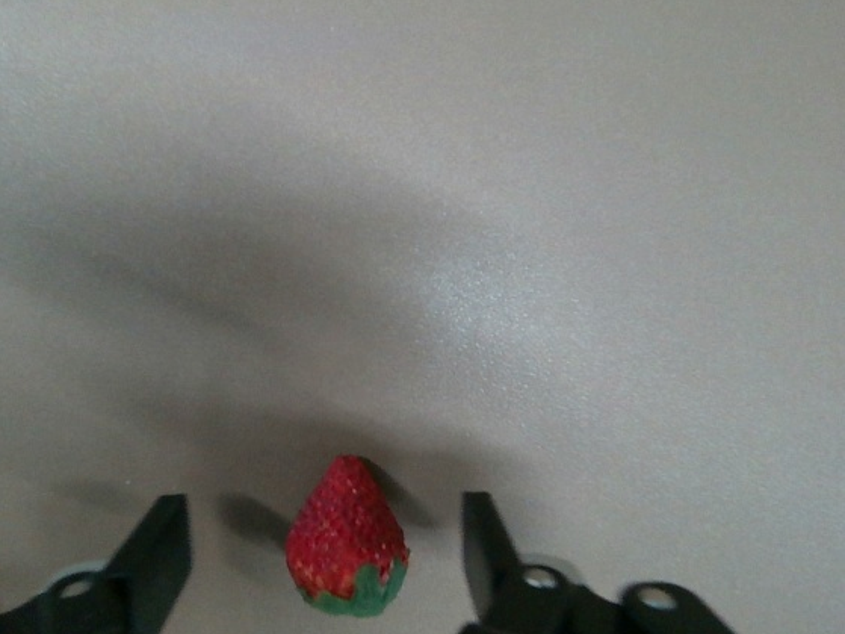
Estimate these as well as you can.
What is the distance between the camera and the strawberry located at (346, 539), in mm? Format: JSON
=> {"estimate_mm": 143}
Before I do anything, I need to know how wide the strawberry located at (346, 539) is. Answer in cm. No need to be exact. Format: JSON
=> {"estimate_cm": 3}
